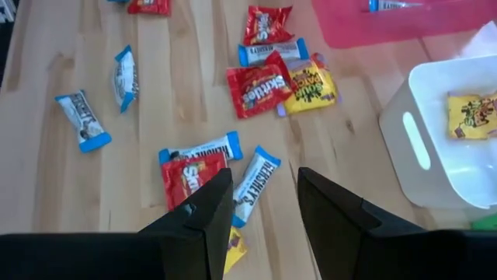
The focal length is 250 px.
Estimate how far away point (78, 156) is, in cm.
30.2
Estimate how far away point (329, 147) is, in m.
0.300
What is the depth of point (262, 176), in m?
0.274
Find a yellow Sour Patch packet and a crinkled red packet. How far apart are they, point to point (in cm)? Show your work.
Yellow Sour Patch packet: pixel (471, 108), depth ≈ 28.4 cm
Crinkled red packet: pixel (262, 86), depth ≈ 31.0 cm
Difference in the image plane ≈ 23.9 cm
Depth difference = 31.0 - 28.4 = 2.6 cm
Total distance = sqrt(difference in the image plane^2 + depth difference^2) = sqrt(23.9^2 + 2.6^2) = 24.0 cm
